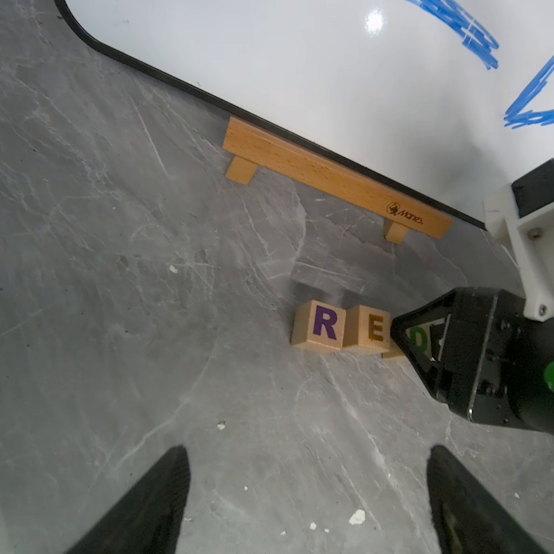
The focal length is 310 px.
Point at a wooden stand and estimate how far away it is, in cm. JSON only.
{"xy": [258, 149], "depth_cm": 20.9}
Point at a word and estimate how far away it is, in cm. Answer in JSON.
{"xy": [517, 118], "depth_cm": 23.0}
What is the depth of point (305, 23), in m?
0.182
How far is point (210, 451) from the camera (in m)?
0.200
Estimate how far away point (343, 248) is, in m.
0.286
